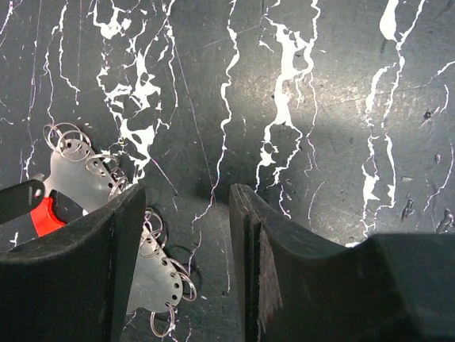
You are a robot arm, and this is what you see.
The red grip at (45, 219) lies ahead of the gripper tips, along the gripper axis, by 3.8 cm.
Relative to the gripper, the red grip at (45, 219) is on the left.
